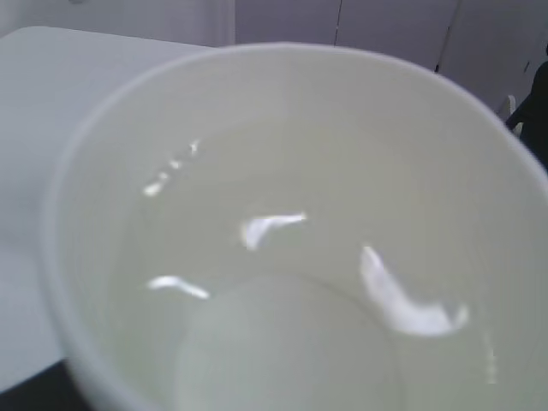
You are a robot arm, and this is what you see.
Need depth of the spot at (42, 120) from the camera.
The z-distance from the camera to the spot at (42, 120) is 402 millimeters.
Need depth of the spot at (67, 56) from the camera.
The z-distance from the camera to the spot at (67, 56) is 510 millimeters.
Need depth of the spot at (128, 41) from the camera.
The z-distance from the camera to the spot at (128, 41) is 555 millimeters.
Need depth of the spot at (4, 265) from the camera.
The z-distance from the camera to the spot at (4, 265) is 272 millimeters.
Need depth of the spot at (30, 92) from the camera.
The z-distance from the camera to the spot at (30, 92) is 440 millimeters.
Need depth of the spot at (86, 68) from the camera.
The z-distance from the camera to the spot at (86, 68) is 489 millimeters.
